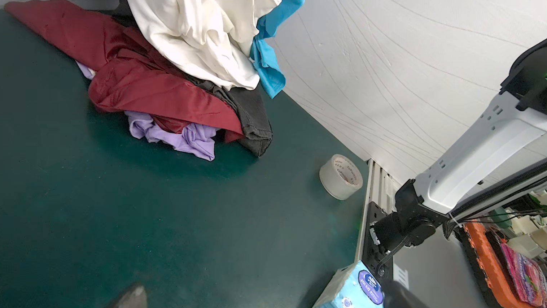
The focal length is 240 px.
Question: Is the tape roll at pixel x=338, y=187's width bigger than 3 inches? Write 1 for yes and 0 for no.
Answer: 1

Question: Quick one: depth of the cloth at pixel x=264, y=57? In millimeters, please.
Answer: I'd say 488 millimeters.

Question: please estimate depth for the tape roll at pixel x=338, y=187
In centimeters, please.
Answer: The tape roll at pixel x=338, y=187 sits about 57.3 centimeters away.

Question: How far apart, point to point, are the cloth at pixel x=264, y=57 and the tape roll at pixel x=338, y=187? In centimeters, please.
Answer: Approximately 31.8 centimeters.

